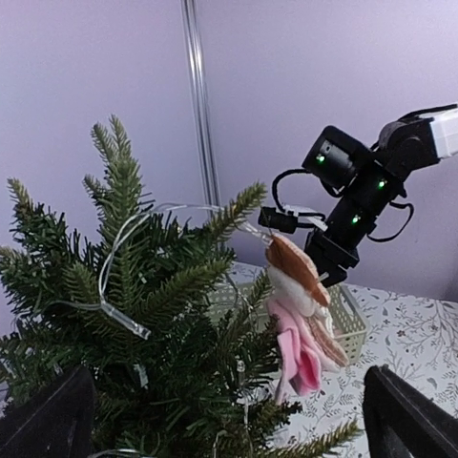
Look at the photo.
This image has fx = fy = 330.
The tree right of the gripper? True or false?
false
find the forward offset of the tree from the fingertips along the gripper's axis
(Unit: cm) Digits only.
5.7
